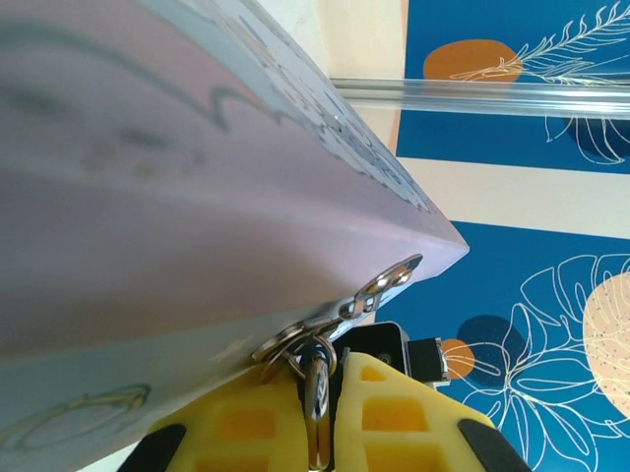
### What's the z-distance of the point at (316, 388) from the camera (mm)?
70 mm

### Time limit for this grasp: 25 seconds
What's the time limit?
25 seconds

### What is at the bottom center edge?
Yellow gripper fingers

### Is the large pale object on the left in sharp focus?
No, it's blurry

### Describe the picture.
A gripper with yellow fingers is at shiny metal links beside a large pale object, with a blue and white surface decorated with floral line art behind.

